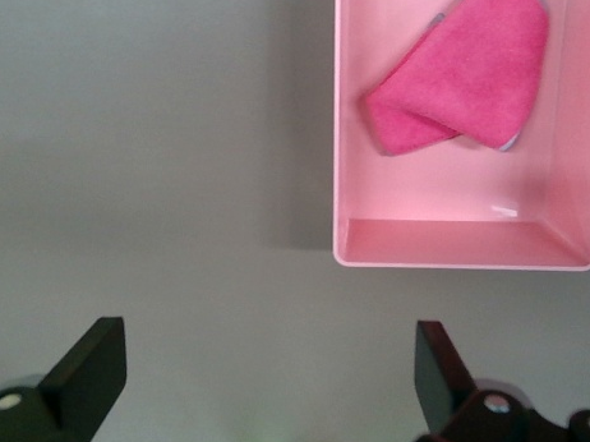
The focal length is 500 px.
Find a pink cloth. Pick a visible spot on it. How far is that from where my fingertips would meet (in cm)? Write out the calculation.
Where the fingertips would meet: pixel (275, 331), depth ≈ 16.4 cm
Pink cloth: pixel (468, 79), depth ≈ 48.8 cm
Ahead = object depth − fingertip depth = 48.8 − 16.4 = 32.4 cm
Right of the fingertips ≈ 16.9 cm
Down from the fingertips ≈ -13.1 cm
Straight-line distance = √(ahead² + right² + down²) = √(32.4² + 16.9² + (-13.1)²) = 38.8 cm
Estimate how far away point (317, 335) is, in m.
0.587
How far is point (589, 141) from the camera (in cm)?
45.8
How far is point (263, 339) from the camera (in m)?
0.592
